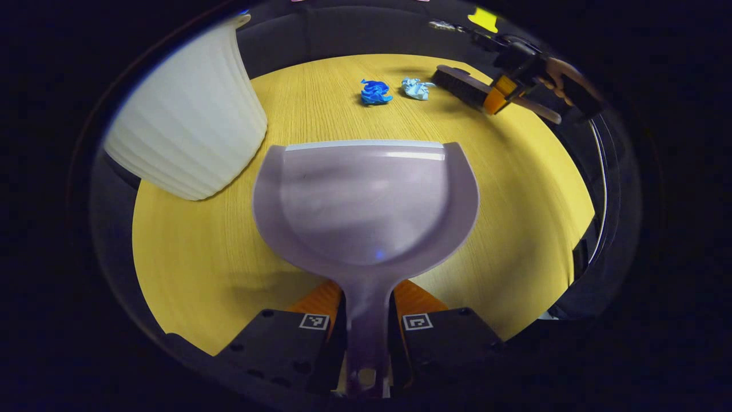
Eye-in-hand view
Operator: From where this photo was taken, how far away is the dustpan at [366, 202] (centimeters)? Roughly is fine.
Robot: roughly 16cm
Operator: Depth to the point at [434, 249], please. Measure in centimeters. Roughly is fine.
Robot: roughly 13cm
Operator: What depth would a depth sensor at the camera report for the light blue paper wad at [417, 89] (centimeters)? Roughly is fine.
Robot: roughly 22cm
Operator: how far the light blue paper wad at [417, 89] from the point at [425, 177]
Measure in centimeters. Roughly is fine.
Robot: roughly 19cm
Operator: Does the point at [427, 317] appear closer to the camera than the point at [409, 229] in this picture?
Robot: yes
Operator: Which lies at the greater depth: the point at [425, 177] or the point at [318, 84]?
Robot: the point at [318, 84]
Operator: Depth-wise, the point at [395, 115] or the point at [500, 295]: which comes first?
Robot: the point at [500, 295]
